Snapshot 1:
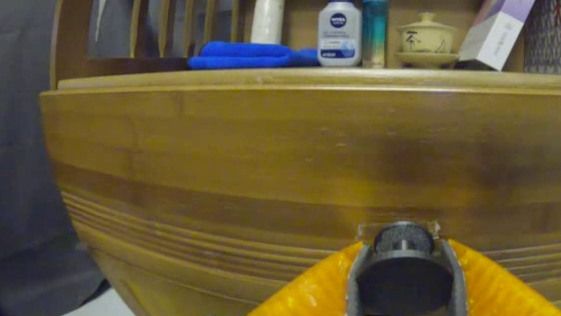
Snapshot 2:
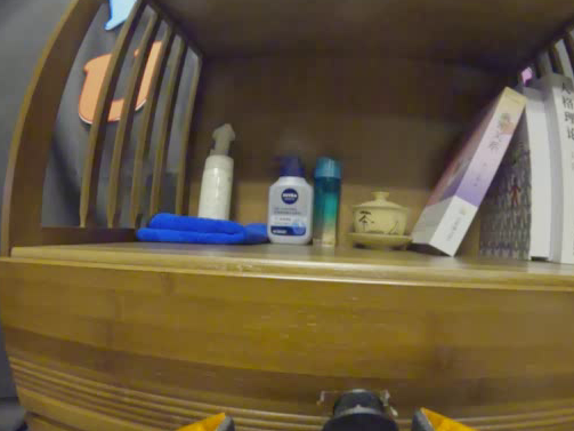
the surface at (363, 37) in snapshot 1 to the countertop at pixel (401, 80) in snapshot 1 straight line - 334 mm
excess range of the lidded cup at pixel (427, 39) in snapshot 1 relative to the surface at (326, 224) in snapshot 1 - 182 mm
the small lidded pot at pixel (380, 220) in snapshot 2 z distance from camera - 444 mm
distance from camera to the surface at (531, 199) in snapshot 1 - 118 mm
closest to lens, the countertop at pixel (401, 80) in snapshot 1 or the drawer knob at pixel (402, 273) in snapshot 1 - the drawer knob
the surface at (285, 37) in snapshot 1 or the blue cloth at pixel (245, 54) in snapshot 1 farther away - the surface at (285, 37) in snapshot 1
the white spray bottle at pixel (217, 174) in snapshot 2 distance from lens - 529 mm
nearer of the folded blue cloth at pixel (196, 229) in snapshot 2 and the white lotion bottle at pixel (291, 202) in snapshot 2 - the folded blue cloth
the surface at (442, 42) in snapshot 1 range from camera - 335 mm
